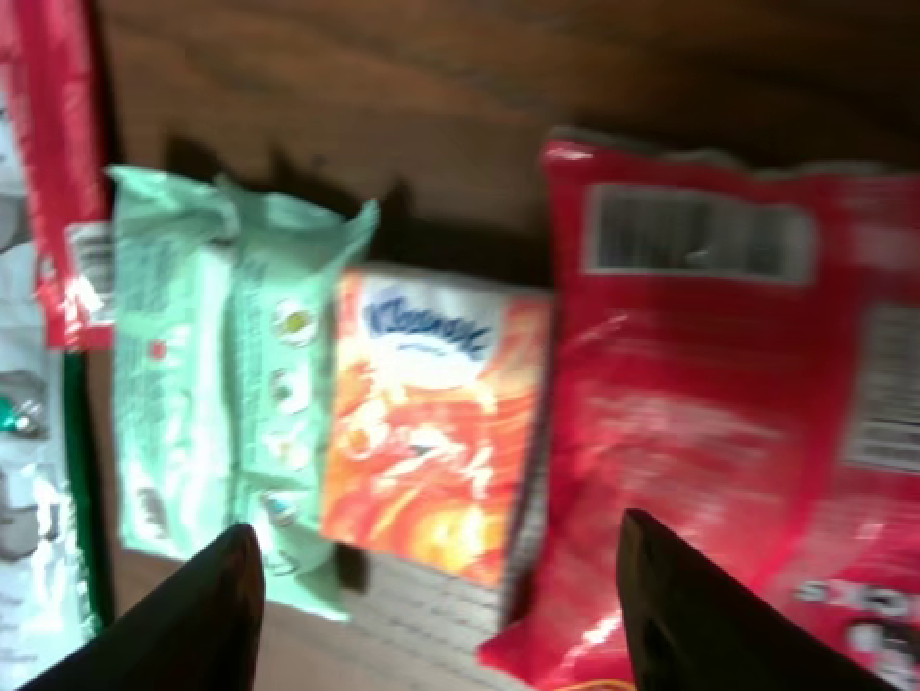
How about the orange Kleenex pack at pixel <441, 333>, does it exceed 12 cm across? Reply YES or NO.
NO
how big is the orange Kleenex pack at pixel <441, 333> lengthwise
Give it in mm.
Looks like 73 mm.
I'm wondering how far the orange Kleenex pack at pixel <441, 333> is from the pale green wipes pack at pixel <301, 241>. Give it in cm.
I'd say 4.6 cm.
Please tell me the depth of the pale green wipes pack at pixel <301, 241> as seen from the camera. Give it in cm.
That's 16.1 cm.
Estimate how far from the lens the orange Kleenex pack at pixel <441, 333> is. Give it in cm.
14.4 cm, roughly.
